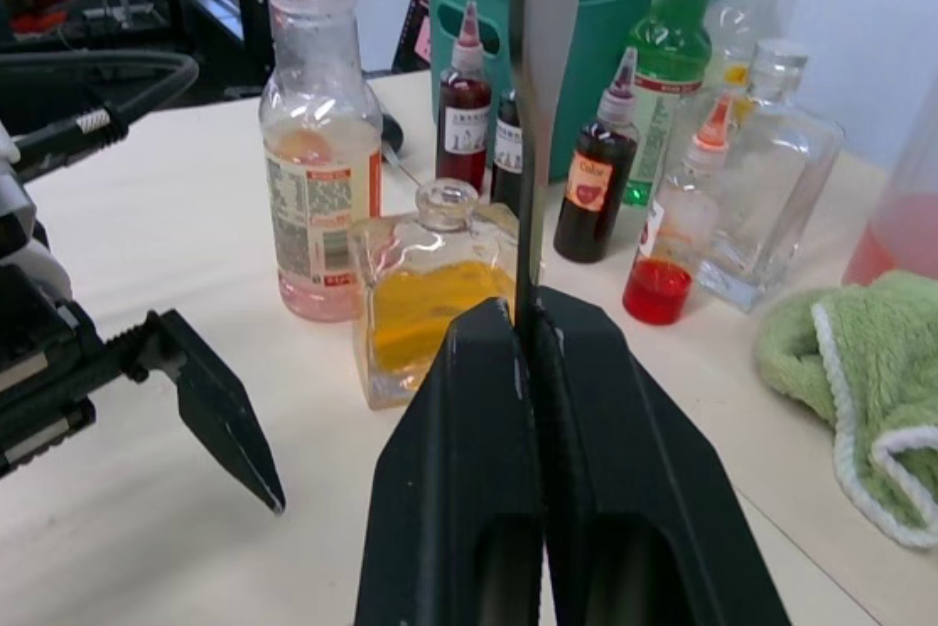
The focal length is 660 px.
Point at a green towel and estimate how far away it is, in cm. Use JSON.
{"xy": [886, 358], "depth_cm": 31.5}
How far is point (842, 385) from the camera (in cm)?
32.8
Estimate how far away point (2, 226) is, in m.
0.15
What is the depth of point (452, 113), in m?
0.46
